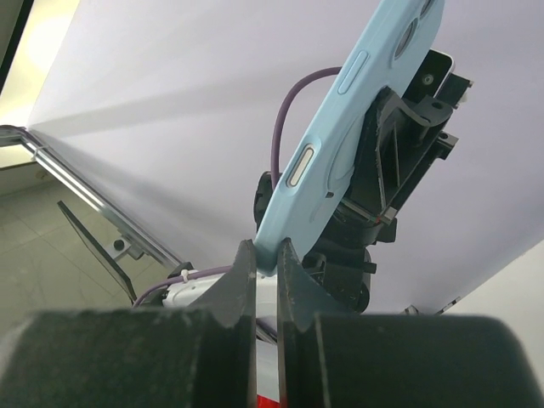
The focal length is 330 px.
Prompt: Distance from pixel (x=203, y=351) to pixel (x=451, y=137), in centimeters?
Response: 26.1 cm

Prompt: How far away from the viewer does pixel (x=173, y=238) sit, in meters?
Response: 0.770 m

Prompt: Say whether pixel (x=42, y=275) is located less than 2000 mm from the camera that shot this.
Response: no

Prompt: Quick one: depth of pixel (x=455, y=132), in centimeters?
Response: 57.4 cm

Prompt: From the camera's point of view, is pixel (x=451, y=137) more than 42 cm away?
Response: no

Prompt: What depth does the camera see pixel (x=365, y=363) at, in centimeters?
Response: 3.1 cm

